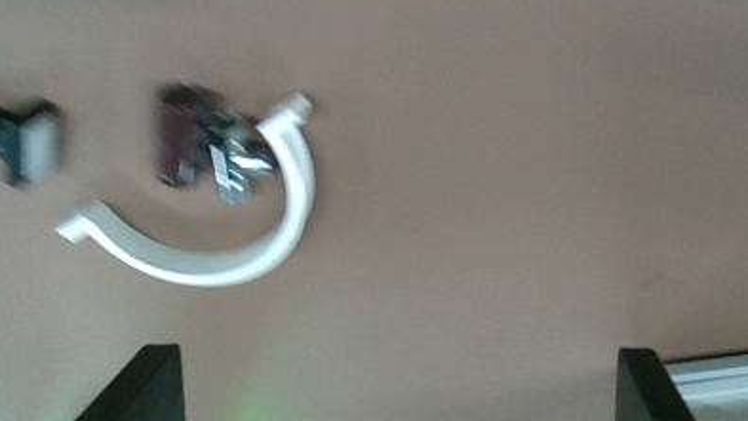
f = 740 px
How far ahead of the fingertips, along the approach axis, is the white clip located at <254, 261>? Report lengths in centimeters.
34 centimeters
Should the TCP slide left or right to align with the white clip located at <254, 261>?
left
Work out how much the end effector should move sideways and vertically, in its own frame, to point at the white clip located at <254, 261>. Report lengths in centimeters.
left: 12 centimeters, then down: 7 centimeters
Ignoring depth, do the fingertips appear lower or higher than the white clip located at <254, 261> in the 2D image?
lower
